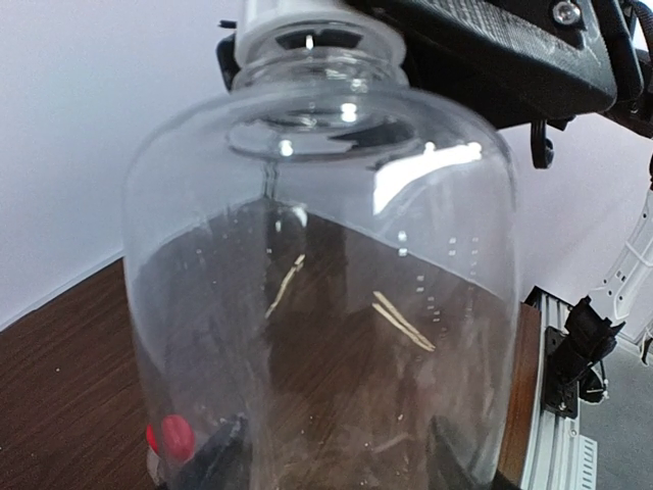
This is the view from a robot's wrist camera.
measured depth of the surface at [88, 58] (centimeters): 34.9
the surface at [72, 451] z-depth (centimeters): 26.0
camera range to the surface at [132, 464] (centimeters): 27.4
the surface at [580, 373] camera depth (centimeters): 42.8
the surface at [629, 356] depth estimate (centimeters): 52.1
true distance the surface at [57, 132] to the surface at [72, 451] (centimeters): 41.8
